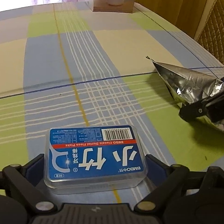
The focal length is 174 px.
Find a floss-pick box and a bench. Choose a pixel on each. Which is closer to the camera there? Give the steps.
Floss-pick box: at (94, 153), depth ≈ 13.4 cm
Bench: at (11, 63), depth ≈ 25.9 cm
Compare the depths: 13.4 < 25.9
Answer: floss-pick box
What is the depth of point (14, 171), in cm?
8.7
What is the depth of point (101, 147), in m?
0.138
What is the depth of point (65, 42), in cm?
31.3
